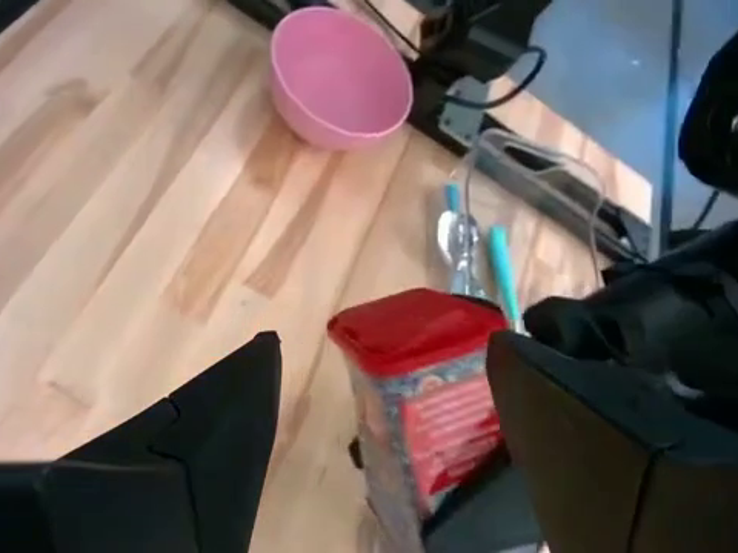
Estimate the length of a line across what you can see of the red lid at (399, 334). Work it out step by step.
Actual size ≈ 4.7 cm
Endpoints: (344, 351), (489, 307)
Size in the image = √((489 - 344)² + (351 - 307)²) = 152 px
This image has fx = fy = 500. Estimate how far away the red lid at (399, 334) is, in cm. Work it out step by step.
Distance = focal length × actual size / size in the image = 500 × 4.7 / 152 = 15.5 cm
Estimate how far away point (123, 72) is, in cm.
46.4
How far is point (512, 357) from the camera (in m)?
0.104
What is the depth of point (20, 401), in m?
0.347
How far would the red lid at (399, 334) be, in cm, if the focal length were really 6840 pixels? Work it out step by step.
Distance = focal length × actual size / size in the image = 6840 × 4.7 / 152 = 211.5 cm
